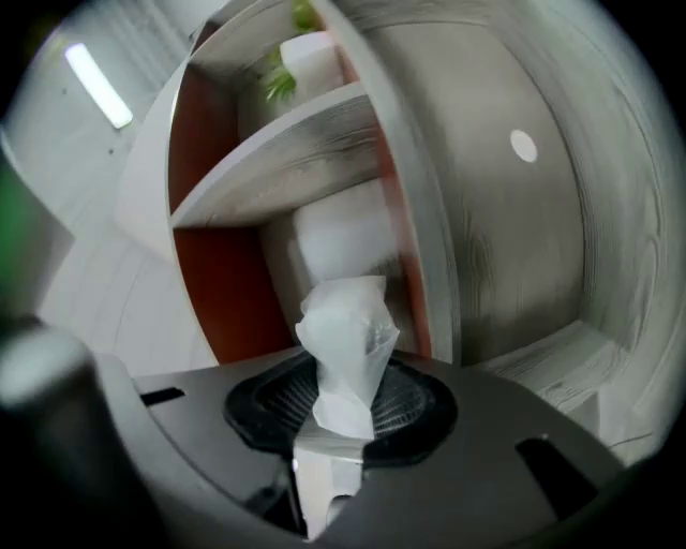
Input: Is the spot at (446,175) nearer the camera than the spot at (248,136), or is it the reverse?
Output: That's the spot at (446,175).
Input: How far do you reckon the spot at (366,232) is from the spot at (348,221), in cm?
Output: Estimated: 3 centimetres.
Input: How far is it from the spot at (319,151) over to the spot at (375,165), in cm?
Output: I get 7 centimetres.
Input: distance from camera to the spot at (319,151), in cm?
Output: Maybe 10 centimetres.
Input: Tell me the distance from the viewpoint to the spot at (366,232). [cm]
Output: Somewhere near 20 centimetres.
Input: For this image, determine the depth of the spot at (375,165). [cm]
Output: Maybe 15 centimetres.
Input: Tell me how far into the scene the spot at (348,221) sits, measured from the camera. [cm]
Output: Approximately 21 centimetres.
